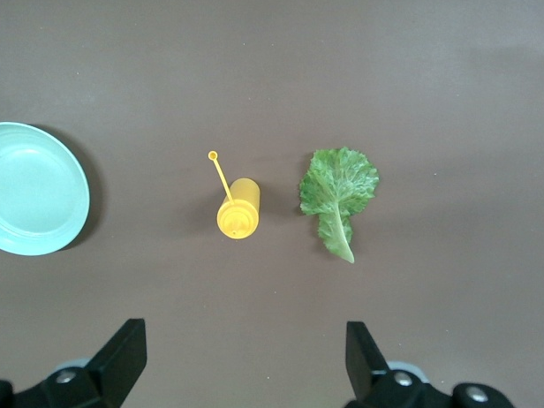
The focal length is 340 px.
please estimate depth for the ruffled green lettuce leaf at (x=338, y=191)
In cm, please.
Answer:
50.7 centimetres
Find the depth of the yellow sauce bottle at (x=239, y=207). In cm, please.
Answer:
37.8 centimetres
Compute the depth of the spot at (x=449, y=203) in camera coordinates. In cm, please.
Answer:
53.7 centimetres
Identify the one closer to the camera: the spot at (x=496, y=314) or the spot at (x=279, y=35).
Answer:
the spot at (x=279, y=35)
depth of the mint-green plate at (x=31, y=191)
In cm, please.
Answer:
51.3 centimetres
